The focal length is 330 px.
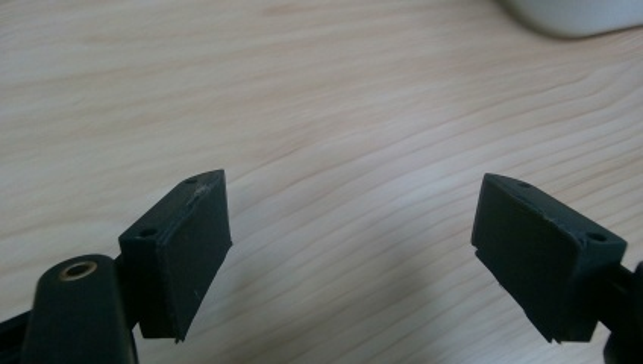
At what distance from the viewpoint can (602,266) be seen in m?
0.065

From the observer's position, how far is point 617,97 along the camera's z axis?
0.163m

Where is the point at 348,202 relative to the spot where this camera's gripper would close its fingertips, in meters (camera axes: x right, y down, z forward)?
(0.000, 0.001, 0.015)

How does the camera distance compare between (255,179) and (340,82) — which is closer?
(255,179)

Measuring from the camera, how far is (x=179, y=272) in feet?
0.230

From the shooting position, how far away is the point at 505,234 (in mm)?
84

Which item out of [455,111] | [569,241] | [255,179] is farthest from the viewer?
[455,111]

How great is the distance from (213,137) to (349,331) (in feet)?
0.304

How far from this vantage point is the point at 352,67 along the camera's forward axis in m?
0.163

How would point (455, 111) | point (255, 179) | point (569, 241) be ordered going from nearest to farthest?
point (569, 241) → point (255, 179) → point (455, 111)

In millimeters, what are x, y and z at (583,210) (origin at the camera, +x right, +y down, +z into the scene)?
(108, 12, 133)

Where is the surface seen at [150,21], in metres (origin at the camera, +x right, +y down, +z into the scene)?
(-0.088, -0.083, 0.170)

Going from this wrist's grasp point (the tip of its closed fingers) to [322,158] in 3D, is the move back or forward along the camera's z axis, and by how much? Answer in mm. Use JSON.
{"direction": "forward", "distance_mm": 24}

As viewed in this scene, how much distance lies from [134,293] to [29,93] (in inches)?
5.25

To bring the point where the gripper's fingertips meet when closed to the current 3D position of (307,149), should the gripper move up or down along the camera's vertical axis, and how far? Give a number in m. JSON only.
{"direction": "up", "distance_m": 0.020}

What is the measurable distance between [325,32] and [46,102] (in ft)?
0.439

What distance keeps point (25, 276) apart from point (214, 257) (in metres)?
0.075

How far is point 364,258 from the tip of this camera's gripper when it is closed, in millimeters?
23

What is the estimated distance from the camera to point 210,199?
8.5 centimetres

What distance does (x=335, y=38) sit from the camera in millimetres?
172

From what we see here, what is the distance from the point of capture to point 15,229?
0.116m

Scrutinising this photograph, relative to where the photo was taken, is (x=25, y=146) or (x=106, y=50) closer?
(x=25, y=146)

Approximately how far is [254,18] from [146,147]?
92 mm

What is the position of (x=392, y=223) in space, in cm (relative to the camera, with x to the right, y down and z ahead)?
(2.7, 1.6, 12.5)

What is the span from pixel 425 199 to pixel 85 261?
11.1cm

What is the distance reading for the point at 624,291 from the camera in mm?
62

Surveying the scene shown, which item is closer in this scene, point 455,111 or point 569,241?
point 569,241
